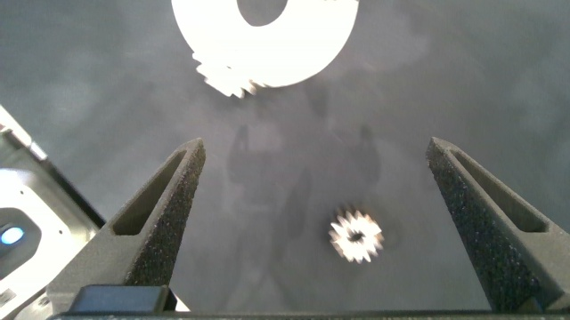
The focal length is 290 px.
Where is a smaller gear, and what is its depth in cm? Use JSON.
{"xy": [357, 238], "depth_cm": 24.9}
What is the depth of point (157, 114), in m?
0.26
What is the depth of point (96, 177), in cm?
27.4
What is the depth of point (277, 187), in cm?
26.4
